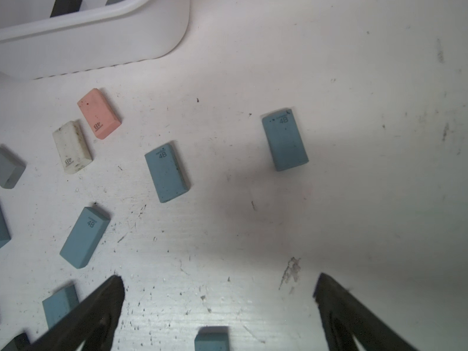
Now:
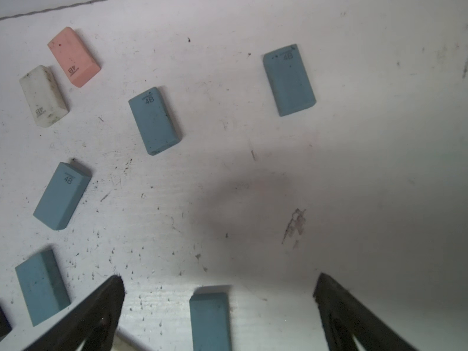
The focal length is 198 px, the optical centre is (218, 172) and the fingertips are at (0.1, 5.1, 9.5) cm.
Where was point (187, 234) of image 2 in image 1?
[194, 276]
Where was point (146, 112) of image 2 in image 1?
[159, 165]
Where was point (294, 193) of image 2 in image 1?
[290, 242]
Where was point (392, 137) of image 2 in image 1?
[379, 194]
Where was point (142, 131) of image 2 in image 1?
[156, 182]
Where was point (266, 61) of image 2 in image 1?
[264, 122]
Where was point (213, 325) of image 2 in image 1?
out of view
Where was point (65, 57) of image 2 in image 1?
[92, 115]
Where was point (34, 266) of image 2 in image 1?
[59, 300]
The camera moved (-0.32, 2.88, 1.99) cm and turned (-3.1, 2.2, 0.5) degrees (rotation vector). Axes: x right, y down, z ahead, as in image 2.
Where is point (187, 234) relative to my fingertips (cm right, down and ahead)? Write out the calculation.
In image 1: (194, 276)
Lens distortion: small, but non-square pixels can throw off triangulation
Depth by eye ≈ 14.8 cm
Right of the camera ≈ -2.3 cm
Down from the camera ≈ 4.3 cm
From the fingertips = (right, down, depth) - fingertips = (-2.3, 4.3, 14.8) - (0.1, 5.1, 9.5) = (-2.4, -0.8, 5.3) cm
Would the fingertips close on that exact spot? no
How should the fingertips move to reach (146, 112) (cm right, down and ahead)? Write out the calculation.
In image 1: (159, 165)
Lens distortion: small, but non-square pixels can throw off triangulation
Depth by eye ≈ 15.3 cm
Right of the camera ≈ -5.6 cm
Down from the camera ≈ -4.3 cm
From the fingertips = (right, down, depth) - fingertips = (-5.6, -4.3, 15.3) - (0.1, 5.1, 9.5) = (-5.7, -9.4, 5.8) cm
Would the fingertips close on that exact spot? no
